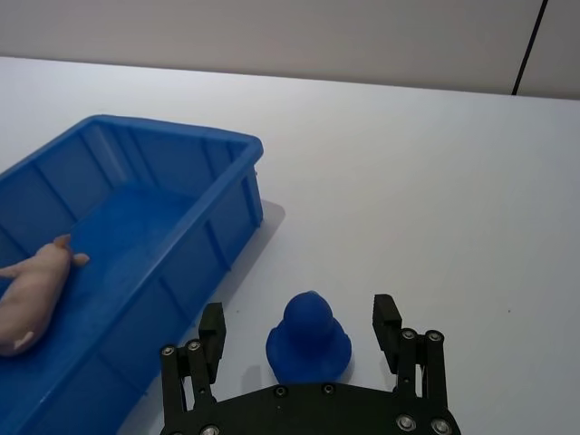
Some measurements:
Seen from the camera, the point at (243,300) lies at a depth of 25 cm.
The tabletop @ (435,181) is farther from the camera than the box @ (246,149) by 6 cm.
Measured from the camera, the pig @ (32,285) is 23 cm away.
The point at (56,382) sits 14 cm from the camera.
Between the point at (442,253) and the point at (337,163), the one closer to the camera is the point at (442,253).
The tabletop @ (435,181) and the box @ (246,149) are 17 cm apart.
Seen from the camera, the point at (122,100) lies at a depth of 51 cm.
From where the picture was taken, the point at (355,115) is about 40 cm away.
